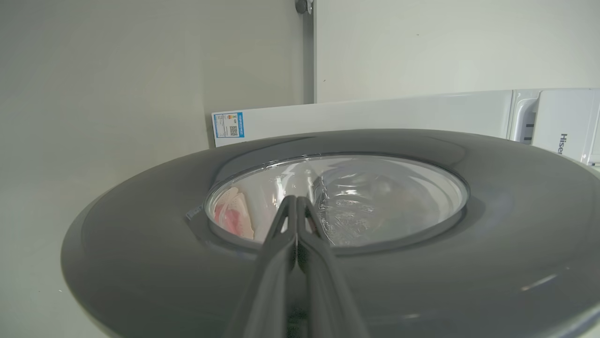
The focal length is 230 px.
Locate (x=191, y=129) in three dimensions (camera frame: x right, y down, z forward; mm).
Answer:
(-268, -124, 564)

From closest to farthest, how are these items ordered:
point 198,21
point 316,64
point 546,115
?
point 546,115 < point 198,21 < point 316,64

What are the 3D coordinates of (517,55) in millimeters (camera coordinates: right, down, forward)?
(682, -392, 685)

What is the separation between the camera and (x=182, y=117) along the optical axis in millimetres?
535

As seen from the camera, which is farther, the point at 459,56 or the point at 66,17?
the point at 459,56

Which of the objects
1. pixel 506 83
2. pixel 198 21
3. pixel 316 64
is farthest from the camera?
pixel 316 64

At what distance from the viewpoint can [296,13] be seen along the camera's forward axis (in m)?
0.926

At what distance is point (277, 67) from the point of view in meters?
0.851

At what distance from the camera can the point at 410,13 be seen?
31.56 inches

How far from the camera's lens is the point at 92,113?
0.378 m

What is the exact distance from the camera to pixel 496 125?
13.82 inches

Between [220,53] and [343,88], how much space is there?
1.843 ft

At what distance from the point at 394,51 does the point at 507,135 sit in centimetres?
65.8

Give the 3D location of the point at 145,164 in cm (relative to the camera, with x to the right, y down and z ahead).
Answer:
(-32.6, -3.2, 47.7)

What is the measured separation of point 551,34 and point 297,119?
82.4 centimetres

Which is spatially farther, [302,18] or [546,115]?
[302,18]

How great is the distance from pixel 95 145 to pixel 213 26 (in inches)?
15.43

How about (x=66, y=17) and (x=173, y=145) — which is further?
(x=173, y=145)

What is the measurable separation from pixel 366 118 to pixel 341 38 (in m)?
0.701

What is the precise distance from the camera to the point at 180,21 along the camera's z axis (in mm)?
485

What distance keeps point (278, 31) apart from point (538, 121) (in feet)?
2.616

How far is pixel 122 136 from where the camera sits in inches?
16.79

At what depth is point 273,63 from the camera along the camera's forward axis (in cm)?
82.6
